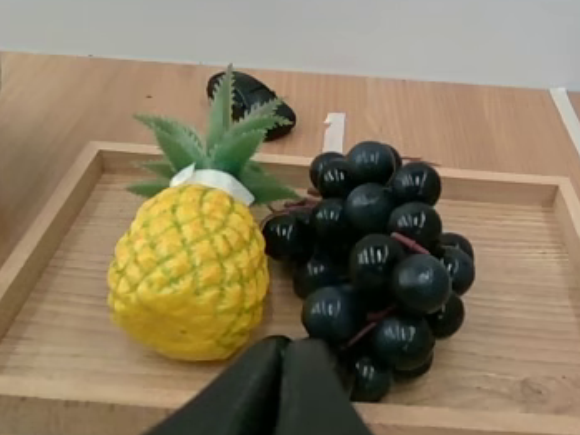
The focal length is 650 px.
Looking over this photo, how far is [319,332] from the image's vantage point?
0.223 metres

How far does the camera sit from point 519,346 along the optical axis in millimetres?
266

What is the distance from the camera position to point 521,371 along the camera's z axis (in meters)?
0.256

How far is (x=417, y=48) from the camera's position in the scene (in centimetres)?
45.8

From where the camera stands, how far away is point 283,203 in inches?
13.24

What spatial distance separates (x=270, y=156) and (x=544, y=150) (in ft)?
0.592

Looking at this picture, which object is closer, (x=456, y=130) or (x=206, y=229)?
(x=206, y=229)

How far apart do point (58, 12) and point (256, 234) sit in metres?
0.305

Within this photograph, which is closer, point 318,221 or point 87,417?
point 87,417

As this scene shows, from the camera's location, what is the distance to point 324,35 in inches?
18.15

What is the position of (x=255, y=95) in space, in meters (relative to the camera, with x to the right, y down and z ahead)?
(-0.021, -0.078, 0.410)

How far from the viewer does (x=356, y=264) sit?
231 mm

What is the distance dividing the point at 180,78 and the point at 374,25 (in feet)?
0.473

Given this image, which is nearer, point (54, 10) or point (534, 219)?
point (534, 219)

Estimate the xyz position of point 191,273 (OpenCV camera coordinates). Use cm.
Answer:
(-3.4, 2.0, 23.5)

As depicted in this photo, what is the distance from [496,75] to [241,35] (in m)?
0.190

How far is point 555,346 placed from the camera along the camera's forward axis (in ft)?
0.867

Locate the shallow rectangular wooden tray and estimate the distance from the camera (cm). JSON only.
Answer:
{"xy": [554, 420], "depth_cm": 22.0}
